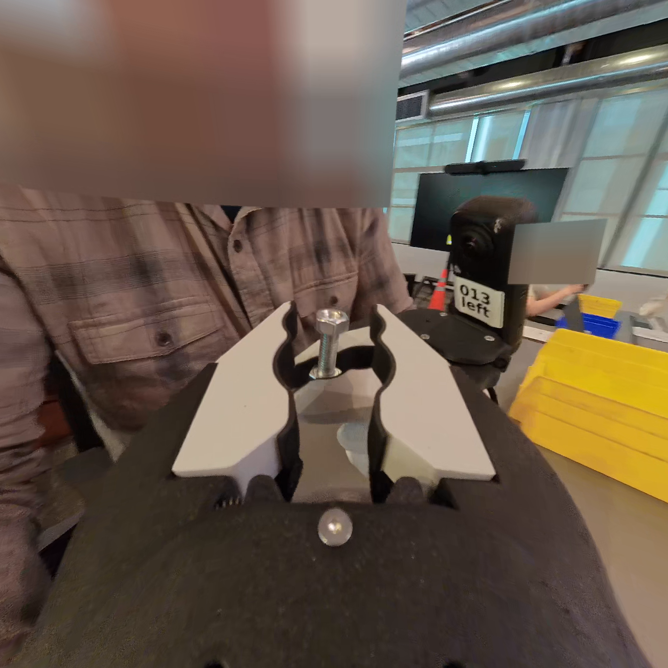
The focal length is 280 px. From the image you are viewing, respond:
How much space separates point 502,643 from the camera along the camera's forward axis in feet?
0.125

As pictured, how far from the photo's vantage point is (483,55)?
2.637m

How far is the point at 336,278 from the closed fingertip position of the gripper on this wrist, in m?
0.237

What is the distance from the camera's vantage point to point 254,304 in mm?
315

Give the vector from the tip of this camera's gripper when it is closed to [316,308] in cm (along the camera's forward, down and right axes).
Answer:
(22.5, -2.0, -2.4)

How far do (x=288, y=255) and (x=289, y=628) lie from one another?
33.4cm

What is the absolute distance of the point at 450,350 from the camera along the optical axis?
0.171 metres

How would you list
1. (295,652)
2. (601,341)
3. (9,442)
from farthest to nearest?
(601,341)
(9,442)
(295,652)

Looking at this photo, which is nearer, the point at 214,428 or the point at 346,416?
the point at 214,428

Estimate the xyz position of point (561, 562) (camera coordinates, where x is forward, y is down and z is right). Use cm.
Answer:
(4.9, 4.0, 4.0)

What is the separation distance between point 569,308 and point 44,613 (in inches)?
66.78

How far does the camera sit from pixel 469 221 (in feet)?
0.535

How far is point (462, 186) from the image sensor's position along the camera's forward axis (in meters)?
3.425

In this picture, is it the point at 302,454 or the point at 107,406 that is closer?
the point at 107,406

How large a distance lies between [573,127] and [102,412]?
5611mm

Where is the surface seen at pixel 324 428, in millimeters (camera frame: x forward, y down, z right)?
(379, 127, -13)

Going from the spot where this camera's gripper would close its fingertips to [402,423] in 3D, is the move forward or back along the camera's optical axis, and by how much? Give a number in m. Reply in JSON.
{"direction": "back", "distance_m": 0.079}

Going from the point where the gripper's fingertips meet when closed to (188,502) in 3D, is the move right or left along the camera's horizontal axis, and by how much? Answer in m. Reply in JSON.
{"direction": "left", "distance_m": 0.030}

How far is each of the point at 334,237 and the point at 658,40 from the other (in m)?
5.177

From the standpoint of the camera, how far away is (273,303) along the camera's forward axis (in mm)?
333

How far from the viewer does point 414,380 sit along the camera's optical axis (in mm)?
86

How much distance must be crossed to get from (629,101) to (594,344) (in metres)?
5.168

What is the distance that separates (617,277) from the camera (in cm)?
381.0

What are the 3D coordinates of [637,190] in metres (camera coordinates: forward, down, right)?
(3.551, -1.823, 3.842)

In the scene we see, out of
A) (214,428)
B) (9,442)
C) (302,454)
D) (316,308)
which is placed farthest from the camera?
(316,308)

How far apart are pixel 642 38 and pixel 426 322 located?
5282 millimetres

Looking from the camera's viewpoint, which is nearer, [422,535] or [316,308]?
[422,535]
